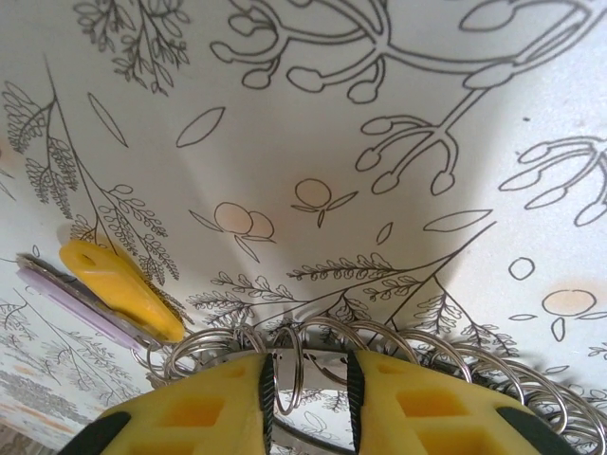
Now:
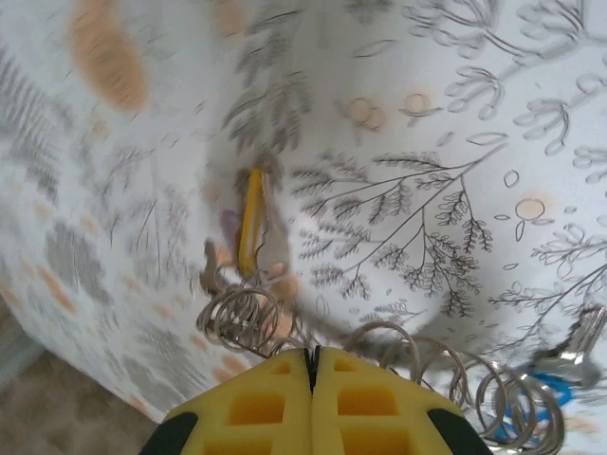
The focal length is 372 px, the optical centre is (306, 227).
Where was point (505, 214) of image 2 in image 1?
[528, 313]
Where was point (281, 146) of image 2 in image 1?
[159, 278]
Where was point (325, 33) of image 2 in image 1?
[117, 123]
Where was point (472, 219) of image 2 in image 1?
[474, 324]
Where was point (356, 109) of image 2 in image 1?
[227, 218]
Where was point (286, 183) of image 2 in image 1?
[194, 314]
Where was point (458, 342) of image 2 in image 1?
hidden
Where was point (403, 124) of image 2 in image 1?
[311, 224]
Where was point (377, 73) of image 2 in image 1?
[228, 163]
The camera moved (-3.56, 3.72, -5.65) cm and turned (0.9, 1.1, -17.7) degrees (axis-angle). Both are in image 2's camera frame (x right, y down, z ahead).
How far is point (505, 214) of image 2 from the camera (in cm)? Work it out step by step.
In image 1: (528, 313)
Lens distortion: small
Without the rotation = (528, 313) rotated by (-0.9, -1.1, 17.7) degrees = (482, 380)
Disparity in y = 380 - 214 = 166 px
Pixels from centre = 380 - 227 = 153 px
Depth = (focal length * move down - pixels from centre * move ahead) / disparity = (372 * 3.72 - 153 * (-5.65)) / 166 = (1383.84 - (-864.45)) / 166 = 2248.29 / 166 = 13.5 cm
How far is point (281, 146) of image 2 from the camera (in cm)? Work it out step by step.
In image 1: (159, 278)
Lens distortion: small
Without the rotation = (159, 278) rotated by (-0.9, -1.1, 17.7) degrees = (141, 236)
Disparity in x = 141 - 281 = -140 px
Pixels from centre = 141 - 306 = -165 px
Depth = (focal length * move right - pixels from centre * move ahead) / disparity = (372 * (-3.56) - (-165) * (-5.65)) / (-140) = (-1324.32 - 932.25) / (-140) = -2256.57 / (-140) = 16.1 cm
